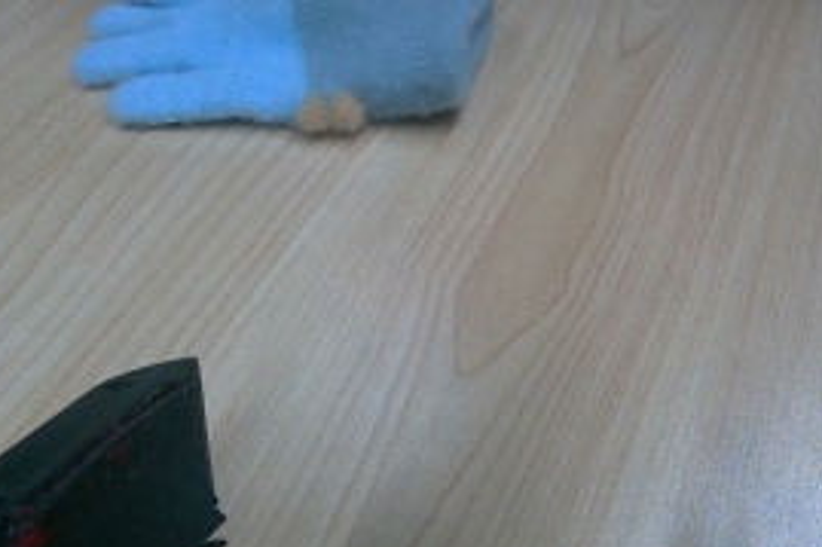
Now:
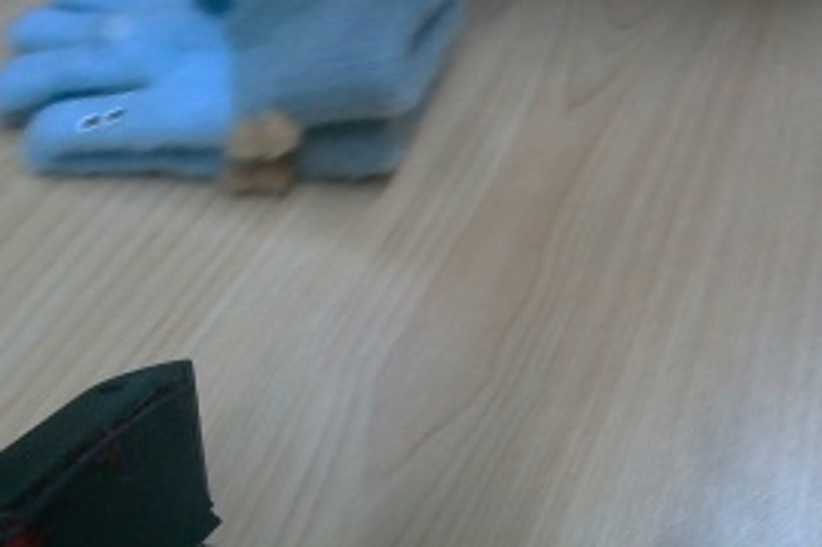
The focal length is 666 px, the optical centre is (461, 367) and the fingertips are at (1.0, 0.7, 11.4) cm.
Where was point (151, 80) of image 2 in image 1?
[224, 63]
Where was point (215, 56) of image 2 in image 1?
[285, 43]
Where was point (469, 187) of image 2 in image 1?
[532, 126]
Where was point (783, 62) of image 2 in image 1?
out of view
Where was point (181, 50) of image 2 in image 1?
[253, 38]
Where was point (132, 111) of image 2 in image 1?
[206, 87]
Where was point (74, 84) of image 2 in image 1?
[150, 65]
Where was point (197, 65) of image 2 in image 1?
[268, 50]
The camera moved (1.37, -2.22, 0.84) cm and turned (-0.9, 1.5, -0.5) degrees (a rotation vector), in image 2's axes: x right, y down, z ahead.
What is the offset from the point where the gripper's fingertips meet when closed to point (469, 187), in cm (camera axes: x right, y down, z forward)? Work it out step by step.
Match in image 1: (532, 126)
Lens distortion: small
With the camera's turn undone = (532, 126) rotated by (0.9, -1.5, 0.5) degrees = (517, 115)
Disparity in y = 115 − 187 = -72 px
Pixels from centre = 115 − 367 = -252 px
Depth = (focal length × move down − pixels from centre × move ahead) / disparity = (666 × (-2.22) − (-252) × 0.84) / (-72) = (-1478.52 − (-211.68)) / (-72) = -1266.84 / (-72) = 17.6 cm
Right of the camera = (x − centre x) × depth / focal length = (469 − 461) × 17.6 / 666 = 0.2 cm
Down from the camera = (y − centre y) × depth / focal length = (187 − 367) × 17.6 / 666 = -4.8 cm
Offset = (right, down, depth) − fingertips = (0.2, -4.8, 17.6) − (1.0, 0.7, 11.4) = (-0.8, -5.5, 6.2) cm
Is that point where the fingertips would close? no
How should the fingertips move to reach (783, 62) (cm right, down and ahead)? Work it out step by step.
Match in image 1: out of view, so can't triangulate
Estimated depth ≈ 21.0 cm
Right of the camera ≈ 10.3 cm
Down from the camera ≈ -9.7 cm
Offset = (right, down, depth) − fingertips = (10.3, -9.7, 21.0) − (1.0, 0.7, 11.4) = (9.3, -10.4, 9.6) cm
Is that point where the fingertips would close? no
